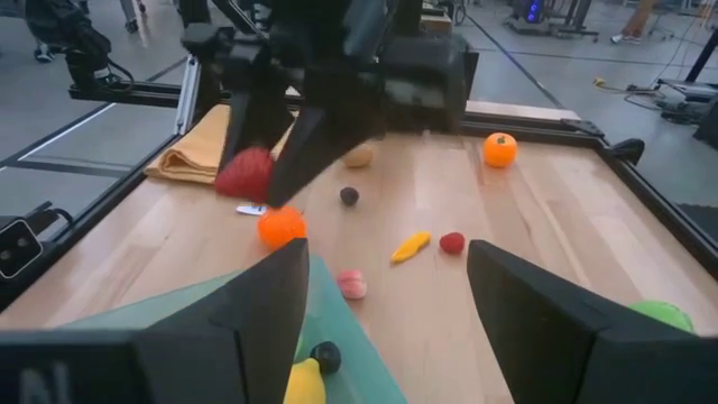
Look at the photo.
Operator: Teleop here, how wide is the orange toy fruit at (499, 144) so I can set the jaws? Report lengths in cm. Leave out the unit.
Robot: 4.8
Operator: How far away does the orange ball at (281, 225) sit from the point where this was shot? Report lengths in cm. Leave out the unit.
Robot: 38.9
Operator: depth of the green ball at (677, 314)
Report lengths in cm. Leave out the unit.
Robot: 30.7
